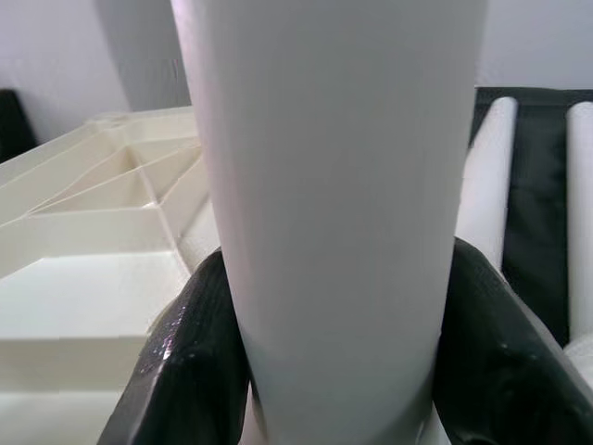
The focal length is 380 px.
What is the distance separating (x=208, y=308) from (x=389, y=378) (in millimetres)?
32

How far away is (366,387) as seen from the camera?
6.0cm

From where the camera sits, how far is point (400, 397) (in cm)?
6.3

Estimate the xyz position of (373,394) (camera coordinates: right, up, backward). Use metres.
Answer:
(0.013, -0.029, -0.061)

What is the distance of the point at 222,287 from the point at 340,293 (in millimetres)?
22

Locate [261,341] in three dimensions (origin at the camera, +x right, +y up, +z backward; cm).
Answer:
(-0.6, -2.0, -6.1)

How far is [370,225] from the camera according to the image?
5.2 cm

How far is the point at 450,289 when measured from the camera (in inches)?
2.50

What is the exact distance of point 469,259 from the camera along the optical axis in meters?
0.068

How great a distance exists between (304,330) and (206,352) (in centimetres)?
1.5

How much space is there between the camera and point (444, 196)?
54 mm

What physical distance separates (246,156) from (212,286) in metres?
0.026

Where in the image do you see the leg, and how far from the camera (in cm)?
[334, 186], 5.1 cm

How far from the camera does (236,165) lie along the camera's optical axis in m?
0.052

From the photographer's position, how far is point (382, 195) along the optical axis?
0.051 meters
